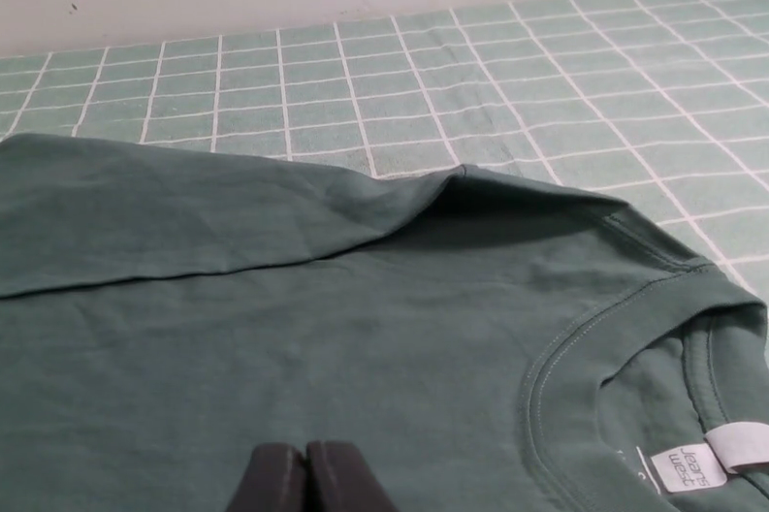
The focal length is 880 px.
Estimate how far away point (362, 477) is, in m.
0.104
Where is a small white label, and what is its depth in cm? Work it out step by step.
Pixel: (687, 465)
Edge pixels: (660, 476), (718, 461)
Size in the image = sqrt((718 - 660)**2 + (476 - 461)**2) = 60 px
True size ~ 2.1 cm
Distance = focal length * true size / size in the image = 880 * 2.1 / 60 = 30.8 cm
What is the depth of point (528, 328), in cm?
38.6
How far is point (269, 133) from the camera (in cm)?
58.7
